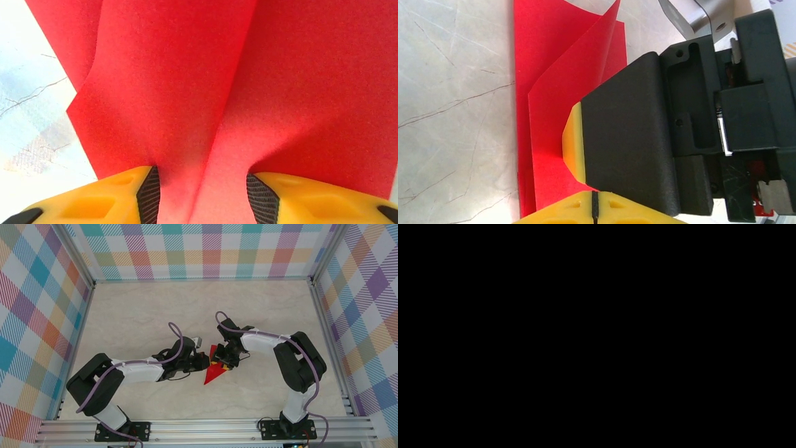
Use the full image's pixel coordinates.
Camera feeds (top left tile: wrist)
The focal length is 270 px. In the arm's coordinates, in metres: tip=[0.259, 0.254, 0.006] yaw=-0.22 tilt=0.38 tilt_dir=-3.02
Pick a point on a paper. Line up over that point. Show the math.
Paper: at (213, 35)
Spot straight below the gripper: (208, 178)
Offset right in the image ≈ 0.002 m
Offset up in the image ≈ 0.055 m
Image right, in the arm's axes = (cos(yaw), sin(yaw)) = (cos(-0.22), sin(-0.22)) = (0.976, -0.218)
Image up, in the arm's axes = (-sin(yaw), cos(yaw)) = (0.218, 0.976)
Move = offset right × image right + offset up × image up = 0.002 × (0.976, -0.218) + 0.055 × (0.218, 0.976) = (0.014, 0.053) m
Target = tip + move = (0.259, 0.254) + (0.014, 0.053) = (0.273, 0.307) m
Length of the move = √(0.014² + 0.053²) = 0.055 m
Already lined up (within 0.02 m)? 0.055 ≥ 0.02, so no
